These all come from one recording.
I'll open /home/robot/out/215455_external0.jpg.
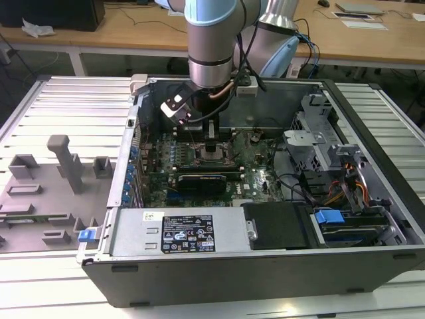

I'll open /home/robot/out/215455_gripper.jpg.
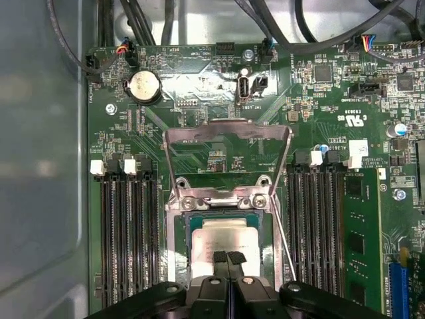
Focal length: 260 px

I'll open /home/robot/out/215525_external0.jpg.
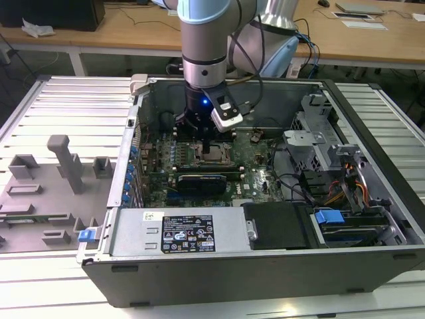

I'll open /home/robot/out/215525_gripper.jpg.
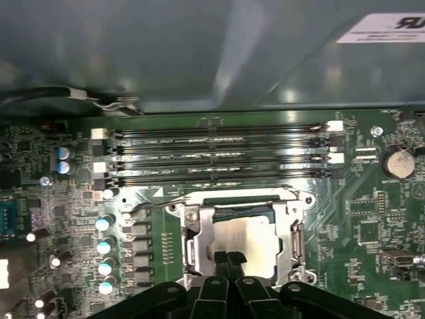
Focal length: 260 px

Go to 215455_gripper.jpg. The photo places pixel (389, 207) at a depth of 17.8 centimeters.
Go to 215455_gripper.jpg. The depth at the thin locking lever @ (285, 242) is 17.4 centimeters.
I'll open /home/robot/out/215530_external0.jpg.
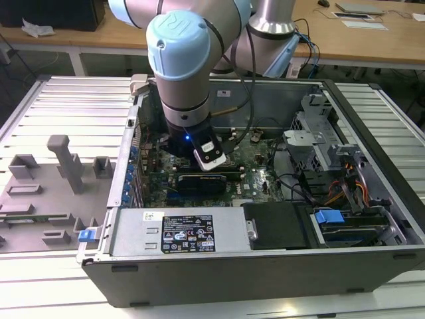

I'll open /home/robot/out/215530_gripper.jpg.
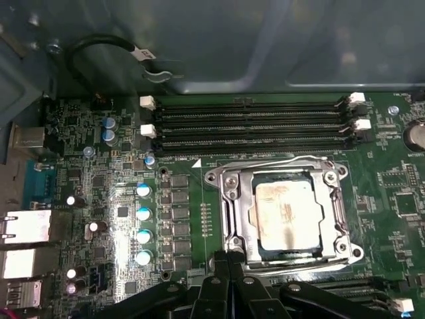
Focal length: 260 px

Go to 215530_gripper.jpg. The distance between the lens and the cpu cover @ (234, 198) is 17.4 centimeters.
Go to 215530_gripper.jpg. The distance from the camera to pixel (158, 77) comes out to 17.1 centimeters.
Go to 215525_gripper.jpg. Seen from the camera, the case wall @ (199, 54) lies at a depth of 9.5 centimeters.
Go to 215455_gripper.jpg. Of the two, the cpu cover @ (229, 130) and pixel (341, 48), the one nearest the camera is the cpu cover @ (229, 130).
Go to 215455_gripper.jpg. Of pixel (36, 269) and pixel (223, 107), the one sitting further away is pixel (223, 107).
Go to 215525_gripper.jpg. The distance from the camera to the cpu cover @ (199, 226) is 17.2 centimeters.
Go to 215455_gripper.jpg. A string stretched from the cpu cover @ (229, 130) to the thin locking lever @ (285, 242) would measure 9.5 centimeters.
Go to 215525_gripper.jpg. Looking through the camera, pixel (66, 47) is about 8.6 centimeters away.
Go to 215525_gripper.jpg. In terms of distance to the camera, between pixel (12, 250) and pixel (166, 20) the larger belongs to pixel (12, 250).
